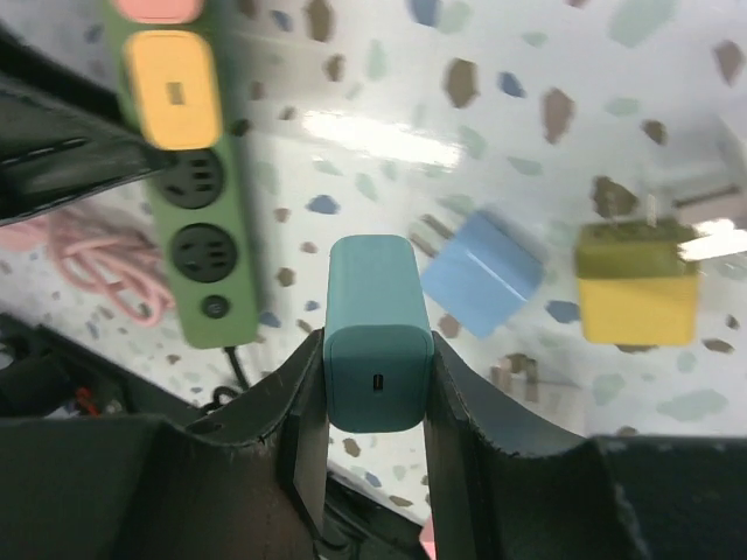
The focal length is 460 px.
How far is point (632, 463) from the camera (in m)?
0.032
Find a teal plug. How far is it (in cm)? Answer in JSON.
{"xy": [377, 331], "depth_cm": 11.3}
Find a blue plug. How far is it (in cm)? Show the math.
Pixel: (483, 277)
Opposite edges: (450, 313), (514, 240)
Size in pixels = √((514 − 450)² + (313 − 240)²) = 97 px
True size ≈ 4.3 cm
Distance = focal length × true size ÷ size in pixels = 460 × 4.3 ÷ 97 = 20.4 cm
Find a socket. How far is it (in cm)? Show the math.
Pixel: (203, 251)
Opposite edges: (170, 253), (236, 253)
Size in pixels = 236 − 170 = 66 px
True size ≈ 3.4 cm
Distance = focal length × true size ÷ size in pixels = 460 × 3.4 ÷ 66 = 23.7 cm
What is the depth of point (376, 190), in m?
0.230
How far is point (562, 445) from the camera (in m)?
0.033
